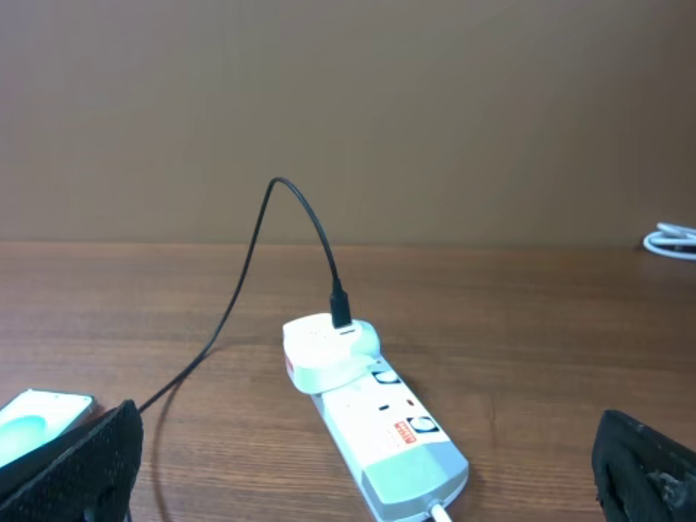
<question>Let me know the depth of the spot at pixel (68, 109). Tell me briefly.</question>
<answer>Depth: 0.617 m.</answer>
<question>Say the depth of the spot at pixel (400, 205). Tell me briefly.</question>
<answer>Estimated at 0.622 m.</answer>
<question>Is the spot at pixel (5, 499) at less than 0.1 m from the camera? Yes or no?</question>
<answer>Yes</answer>
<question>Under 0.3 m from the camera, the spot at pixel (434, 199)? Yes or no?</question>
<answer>No</answer>
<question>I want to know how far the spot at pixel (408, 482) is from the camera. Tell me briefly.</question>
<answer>Roughly 0.271 m.</answer>
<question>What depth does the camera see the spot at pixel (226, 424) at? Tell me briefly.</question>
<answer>It's 0.354 m away.</answer>
